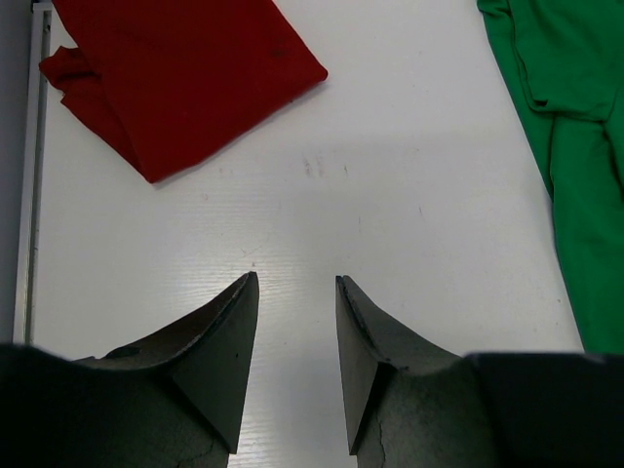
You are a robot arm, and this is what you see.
Input: Is the gap between the fingertips and the green cloth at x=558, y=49 smaller than 98 centimeters? Answer yes or no.
Output: Yes
